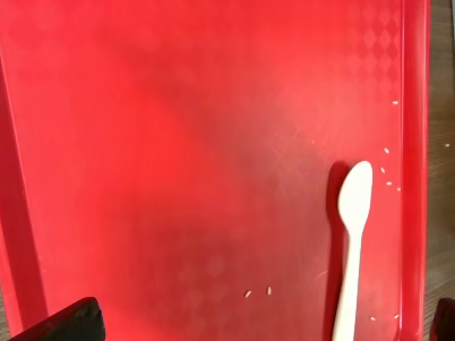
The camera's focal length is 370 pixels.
What's the along-axis gap between the gripper tips and the red tray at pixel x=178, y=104? Give it in millimeters.

I'd say 132 mm.

For the fingers to point straight at the red tray, how much horizontal and vertical travel is needed? Give it in millimeters.

51 mm to the left and 23 mm up should do it.

Compared with the jaws, is the spoon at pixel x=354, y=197 on the left or the right?

Right, judging by the image.

The spoon: still ahead of the fingertips after they advance 110 mm in the direction they face?

Yes

